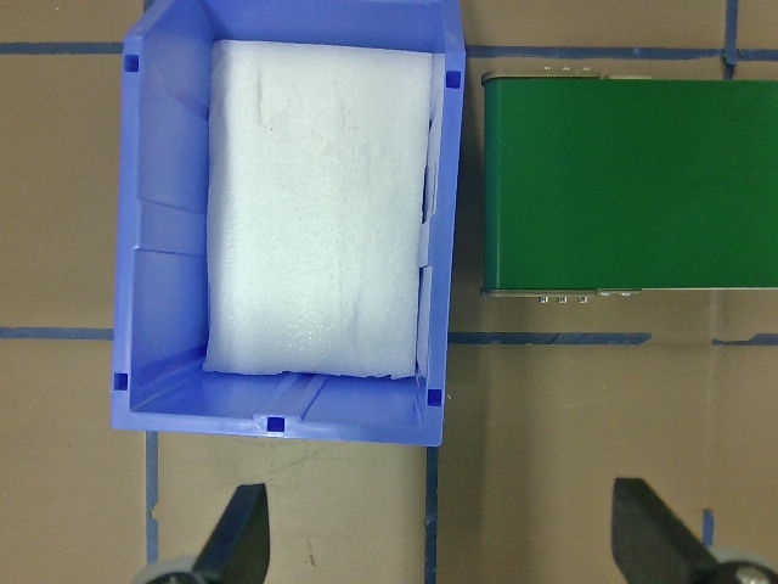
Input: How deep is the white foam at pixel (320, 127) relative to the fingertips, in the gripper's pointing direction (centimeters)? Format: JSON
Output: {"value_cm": 29.7}
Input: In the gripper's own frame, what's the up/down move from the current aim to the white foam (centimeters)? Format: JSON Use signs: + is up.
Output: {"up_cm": 15.5}
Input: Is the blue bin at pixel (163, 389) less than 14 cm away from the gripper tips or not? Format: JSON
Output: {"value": false}
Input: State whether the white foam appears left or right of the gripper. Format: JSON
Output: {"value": "left"}
